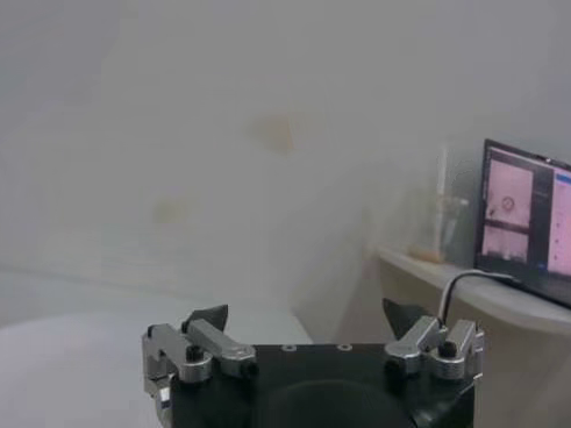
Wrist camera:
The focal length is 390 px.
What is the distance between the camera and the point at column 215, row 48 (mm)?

635 mm.

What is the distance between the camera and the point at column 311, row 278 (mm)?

730 mm.

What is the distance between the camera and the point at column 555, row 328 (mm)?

422 mm.

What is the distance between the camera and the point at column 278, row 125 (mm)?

677 mm.

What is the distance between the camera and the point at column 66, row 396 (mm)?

344 mm.

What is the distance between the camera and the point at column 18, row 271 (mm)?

604 mm.

